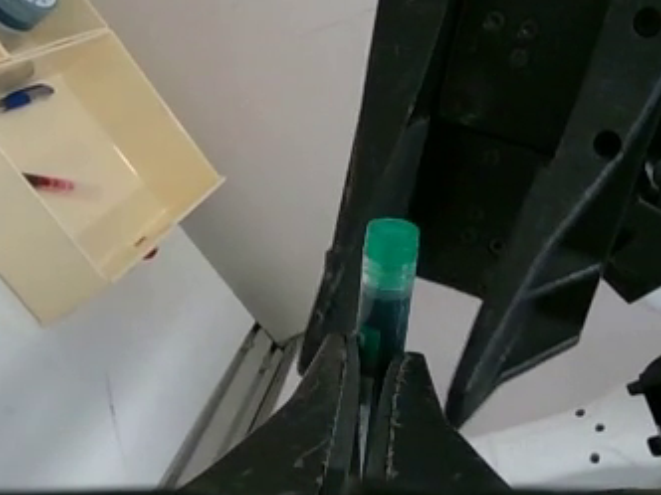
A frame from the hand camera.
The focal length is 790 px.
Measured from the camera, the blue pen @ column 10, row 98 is 662 millimeters away.
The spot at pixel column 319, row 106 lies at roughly 768 millimeters from the camera.
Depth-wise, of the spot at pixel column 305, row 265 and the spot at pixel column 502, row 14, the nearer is the spot at pixel column 502, row 14.
